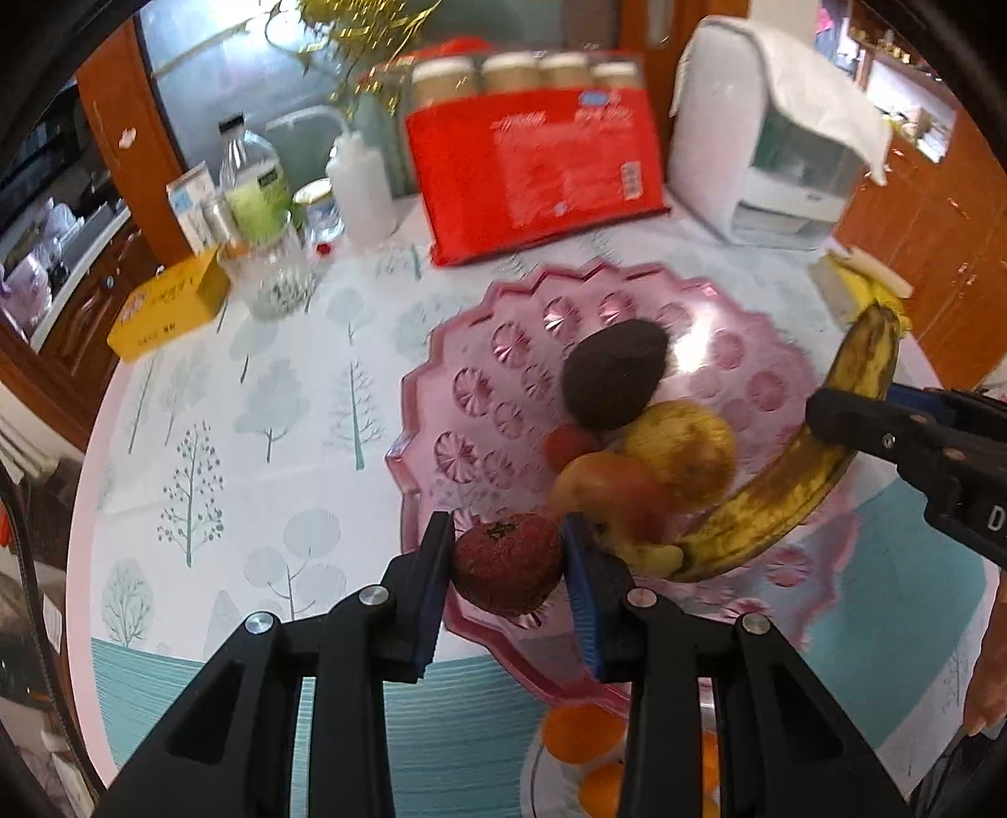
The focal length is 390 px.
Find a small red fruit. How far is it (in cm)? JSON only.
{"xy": [568, 441], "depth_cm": 22.2}
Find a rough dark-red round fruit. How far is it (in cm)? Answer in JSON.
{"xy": [508, 564], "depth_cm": 9.6}
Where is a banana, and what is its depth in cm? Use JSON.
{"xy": [711, 540], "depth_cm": 13.5}
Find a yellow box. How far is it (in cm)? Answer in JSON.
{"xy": [194, 299], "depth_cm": 30.9}
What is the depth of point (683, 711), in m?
0.043
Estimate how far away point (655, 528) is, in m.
0.168
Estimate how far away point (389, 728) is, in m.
0.167
